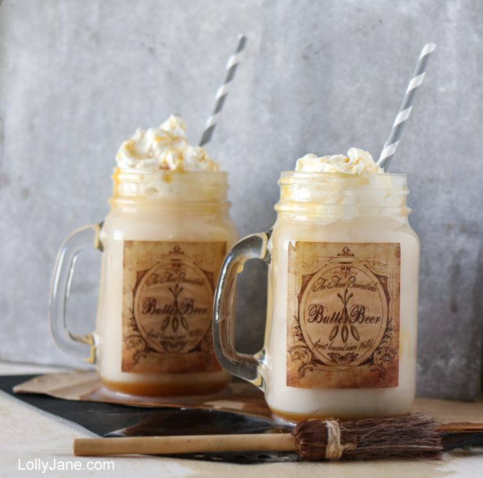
the butterbeer ice cream float at pixel (155,264) long side	0.21 meters
the swirl of whipped cream at pixel (163,150) long side	0.06 meters
the wooden broom handle at pixel (183,443) long side	0.11 meters
the butterbeer ice cream float at pixel (155,264) - width	0.09 meters
true width of the glass mason jar mug at pixel (331,298)	0.10 meters
the swirl of whipped cream at pixel (163,150) observed depth	0.75 meters
